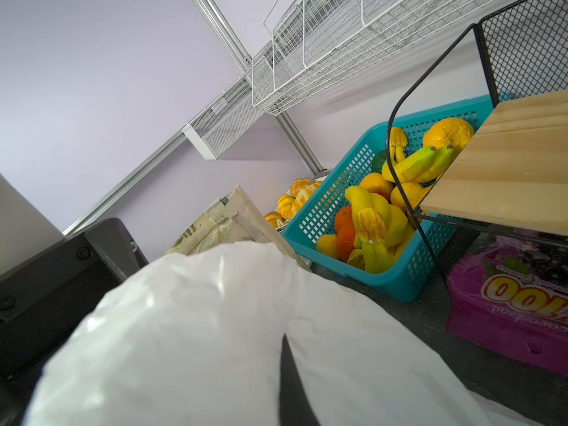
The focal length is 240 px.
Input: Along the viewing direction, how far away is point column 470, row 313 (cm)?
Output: roughly 24.4 cm
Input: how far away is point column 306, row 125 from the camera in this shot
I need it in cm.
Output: roughly 77.4 cm
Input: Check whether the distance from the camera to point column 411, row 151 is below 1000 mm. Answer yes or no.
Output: yes
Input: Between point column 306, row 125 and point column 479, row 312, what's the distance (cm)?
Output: roughly 65.3 cm
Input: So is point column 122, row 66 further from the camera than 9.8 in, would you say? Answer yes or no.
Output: yes
